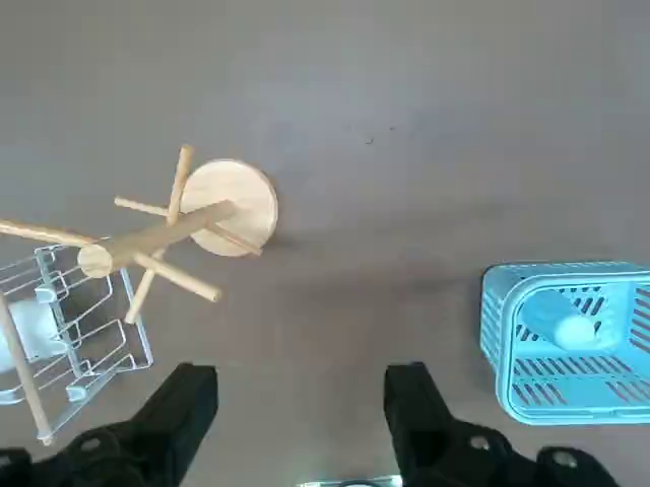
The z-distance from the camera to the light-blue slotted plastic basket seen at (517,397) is 21.4 inches.
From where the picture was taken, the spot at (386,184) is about 23.4 inches away.
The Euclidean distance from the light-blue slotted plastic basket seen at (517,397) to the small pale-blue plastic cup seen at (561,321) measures 4.9 inches.
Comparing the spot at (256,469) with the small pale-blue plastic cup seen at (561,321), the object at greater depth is the spot at (256,469).
